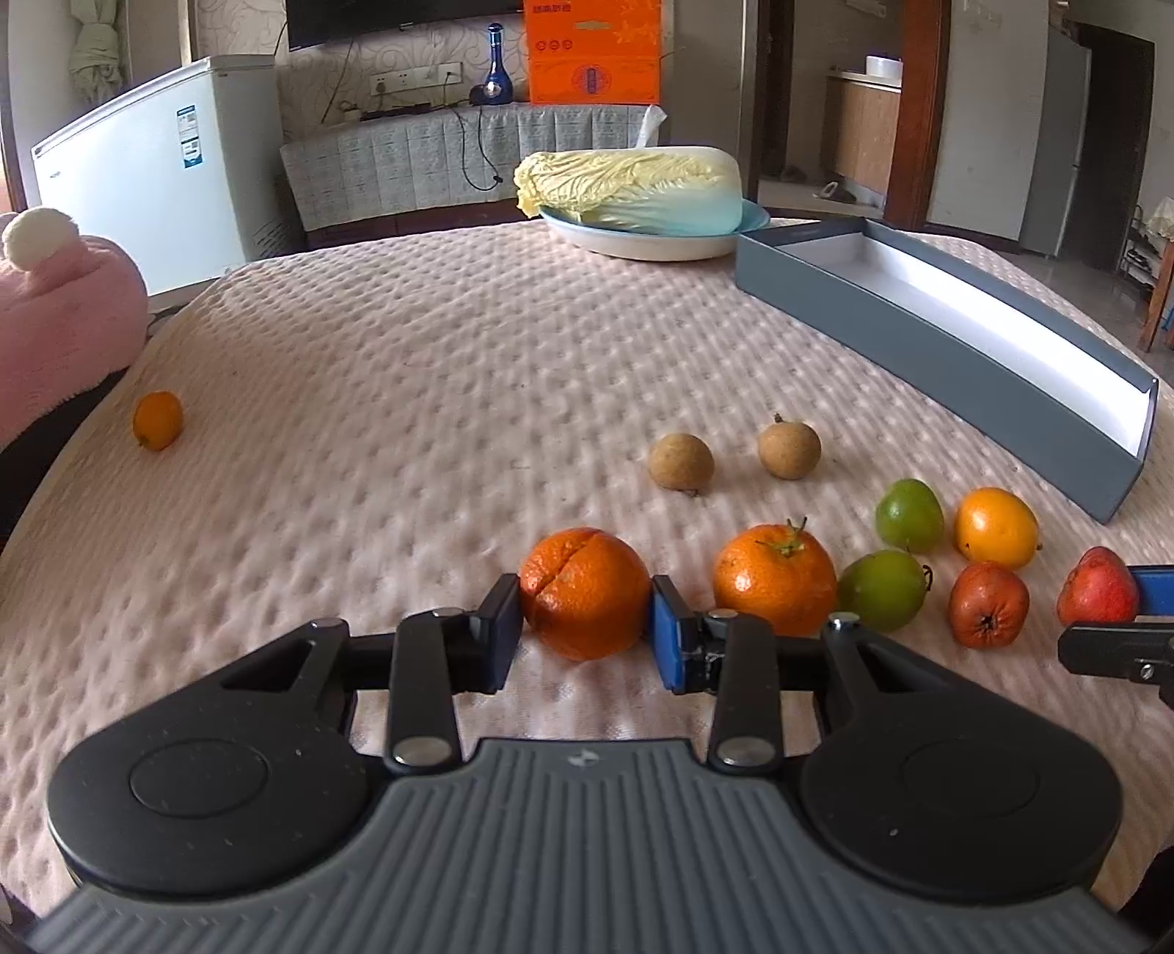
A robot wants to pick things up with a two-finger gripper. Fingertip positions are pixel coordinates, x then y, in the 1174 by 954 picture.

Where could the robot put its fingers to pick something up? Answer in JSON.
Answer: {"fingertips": [[671, 427], [690, 530]]}

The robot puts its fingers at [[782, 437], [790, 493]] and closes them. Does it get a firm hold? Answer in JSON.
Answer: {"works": true}

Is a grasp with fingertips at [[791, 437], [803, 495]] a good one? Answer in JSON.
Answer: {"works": true}

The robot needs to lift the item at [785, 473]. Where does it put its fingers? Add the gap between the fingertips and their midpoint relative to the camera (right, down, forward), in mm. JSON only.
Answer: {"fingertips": [[732, 469], [838, 456]], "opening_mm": 52, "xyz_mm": [85, 1, 221]}

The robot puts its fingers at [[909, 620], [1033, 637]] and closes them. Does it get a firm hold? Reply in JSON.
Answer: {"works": false, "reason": "blocked"}

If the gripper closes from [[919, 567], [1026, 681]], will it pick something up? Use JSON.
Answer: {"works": true}

